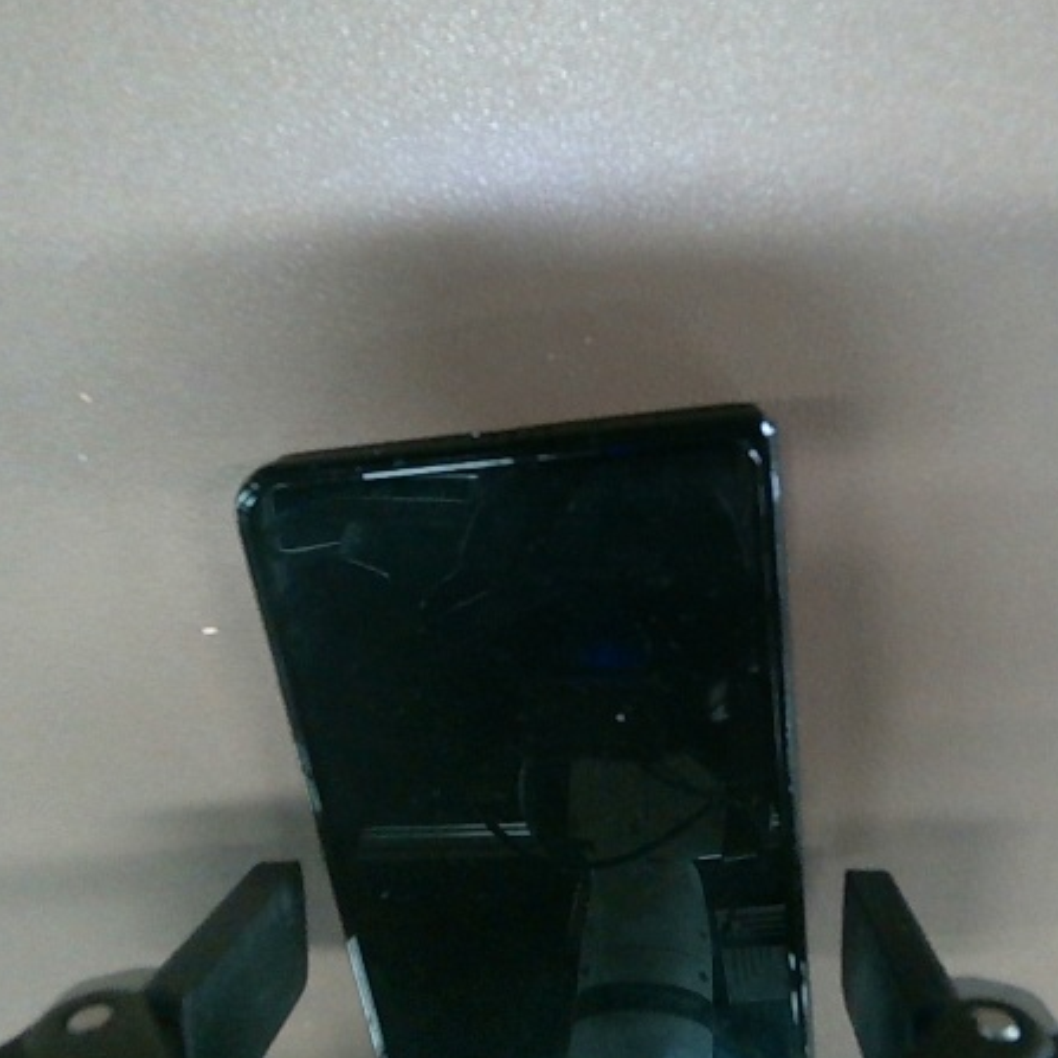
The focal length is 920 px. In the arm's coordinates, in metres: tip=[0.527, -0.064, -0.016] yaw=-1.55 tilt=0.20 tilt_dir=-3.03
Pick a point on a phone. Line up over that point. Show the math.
Phone: pixel (529, 642)
Spot straight below the gripper: (582, 890)
Offset right in the picture ~ -0.005 m
Offset up in the picture ~ 0.060 m
Picture right, in the arm's axes = (cos(yaw), sin(yaw)) = (cos(-1.55), sin(-1.55)) = (0.021, -1.000)
Picture up, in the arm's axes = (-sin(yaw), cos(yaw)) = (1.000, 0.021)
Move = offset right * picture right + offset up * picture up = -0.005 * (0.021, -1.000) + 0.060 * (1.000, 0.021) = (0.060, 0.006) m
New position = tip + move = (0.527, -0.064) + (0.060, 0.006) = (0.587, -0.058) m
Length of the move = sqrt(0.060**2 + 0.006**2) = 0.060 m
Lined up before the move (within 0.02 m)? 0.060 >= 0.02, so no
